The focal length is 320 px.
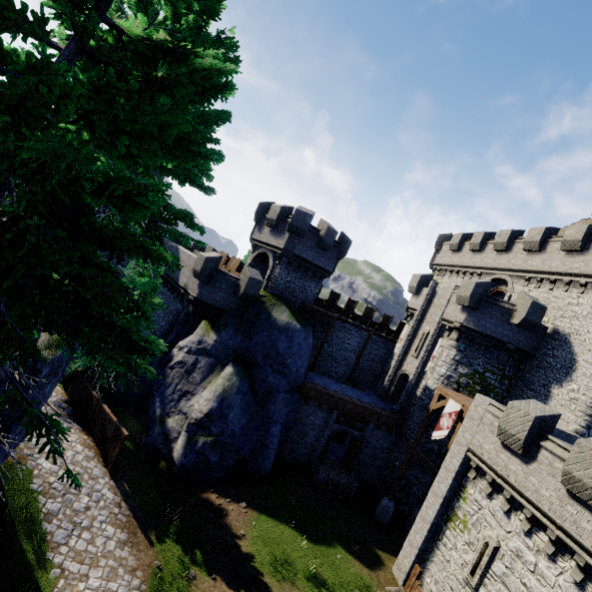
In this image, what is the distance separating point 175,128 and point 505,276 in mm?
29487

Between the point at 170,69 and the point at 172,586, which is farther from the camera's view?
the point at 172,586

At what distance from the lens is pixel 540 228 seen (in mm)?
24320

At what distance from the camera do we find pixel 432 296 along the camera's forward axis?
27964 millimetres

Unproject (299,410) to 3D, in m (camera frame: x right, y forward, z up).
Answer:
(0.27, 23.08, -8.25)

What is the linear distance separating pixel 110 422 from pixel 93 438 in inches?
59.9

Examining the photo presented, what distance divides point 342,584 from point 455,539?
5847mm

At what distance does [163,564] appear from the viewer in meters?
12.8

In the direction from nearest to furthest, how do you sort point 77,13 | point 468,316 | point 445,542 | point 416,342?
1. point 77,13
2. point 445,542
3. point 468,316
4. point 416,342

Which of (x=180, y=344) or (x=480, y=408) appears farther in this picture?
(x=180, y=344)

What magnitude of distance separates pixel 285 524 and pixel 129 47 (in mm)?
20711

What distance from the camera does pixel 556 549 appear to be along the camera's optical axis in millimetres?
11964

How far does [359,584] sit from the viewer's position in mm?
15918

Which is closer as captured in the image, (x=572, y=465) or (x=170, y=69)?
(x=170, y=69)

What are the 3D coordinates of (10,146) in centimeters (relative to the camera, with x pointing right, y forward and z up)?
(-273, 301, 143)

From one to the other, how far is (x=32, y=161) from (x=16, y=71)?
0.78m

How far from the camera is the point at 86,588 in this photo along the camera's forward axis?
10780 millimetres

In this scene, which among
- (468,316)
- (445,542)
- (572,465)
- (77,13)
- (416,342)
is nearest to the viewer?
(77,13)

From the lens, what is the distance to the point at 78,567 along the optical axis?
1114cm

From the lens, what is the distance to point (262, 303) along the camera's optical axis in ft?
77.7

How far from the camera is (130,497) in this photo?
14.4m

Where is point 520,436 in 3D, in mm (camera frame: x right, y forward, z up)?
(9514, 13698, -5961)

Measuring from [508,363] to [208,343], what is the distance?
67.4ft
